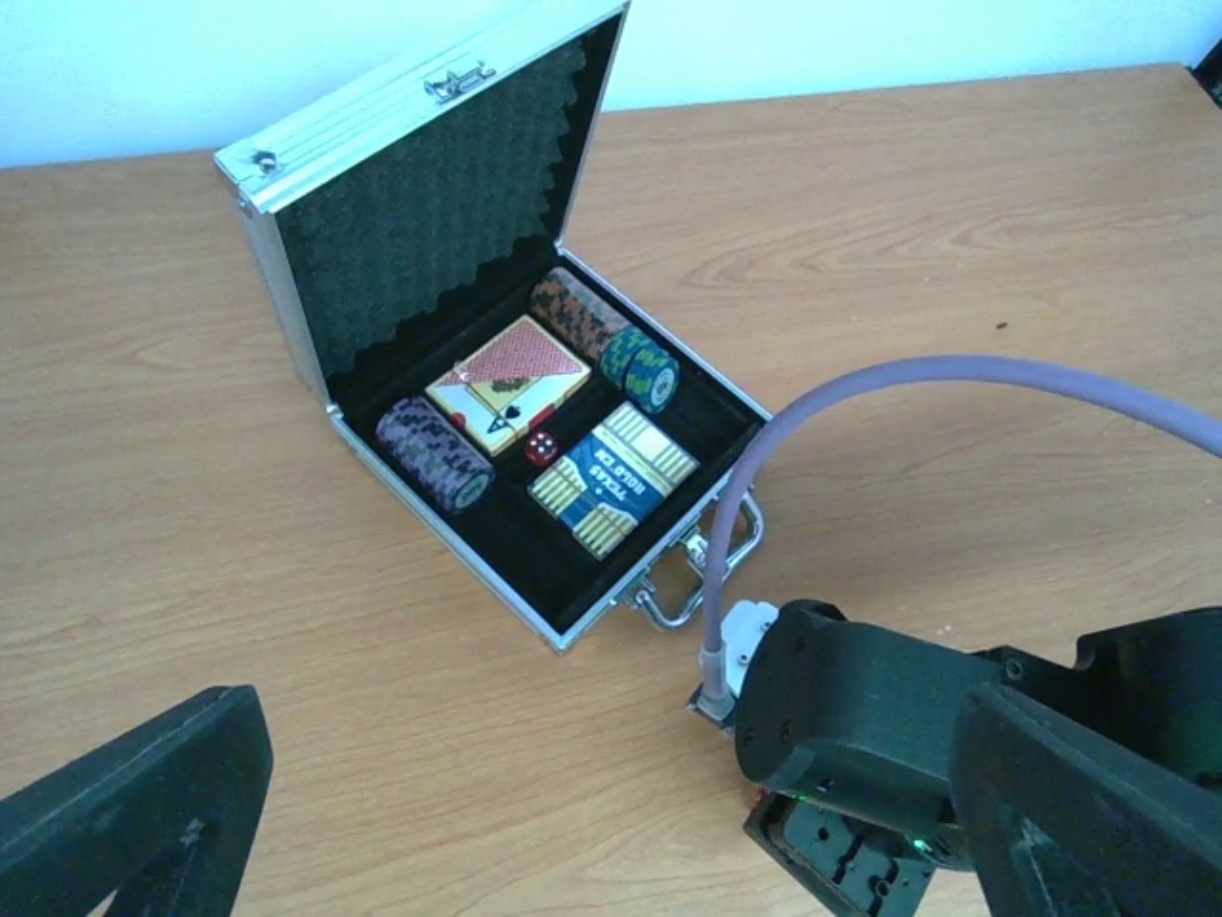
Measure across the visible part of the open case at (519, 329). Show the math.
Actual span: about 29.1 cm
Endpoints: (412, 56), (624, 595)
Apparent span = sqrt((624 - 412)^2 + (595 - 56)^2) = 579 px
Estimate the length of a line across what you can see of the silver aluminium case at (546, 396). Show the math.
Actual span: about 29.1 cm
Endpoints: (412, 56), (624, 595)
Apparent span = sqrt((624 - 412)^2 + (595 - 56)^2) = 579 px
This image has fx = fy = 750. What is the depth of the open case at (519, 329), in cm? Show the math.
Depth = focal length * actual span / apparent span = 750 * 29.1 / 579 = 37.7 cm
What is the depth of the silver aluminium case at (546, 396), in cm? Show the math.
Depth = focal length * actual span / apparent span = 750 * 29.1 / 579 = 37.7 cm
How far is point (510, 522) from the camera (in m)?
0.46
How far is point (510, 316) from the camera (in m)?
0.52
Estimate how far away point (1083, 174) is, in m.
0.68
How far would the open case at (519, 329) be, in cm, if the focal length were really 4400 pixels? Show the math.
Depth = focal length * actual span / apparent span = 4400 * 29.1 / 579 = 221.1 cm
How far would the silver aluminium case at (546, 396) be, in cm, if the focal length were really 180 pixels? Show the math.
Depth = focal length * actual span / apparent span = 180 * 29.1 / 579 = 9.0 cm
